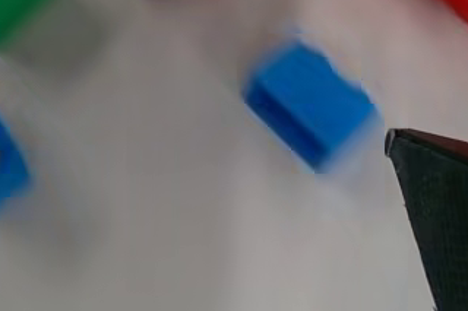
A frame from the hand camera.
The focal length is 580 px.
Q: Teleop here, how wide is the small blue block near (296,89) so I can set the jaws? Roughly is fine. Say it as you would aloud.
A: Three centimetres
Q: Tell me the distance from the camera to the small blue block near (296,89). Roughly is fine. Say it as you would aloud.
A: Seventeen centimetres
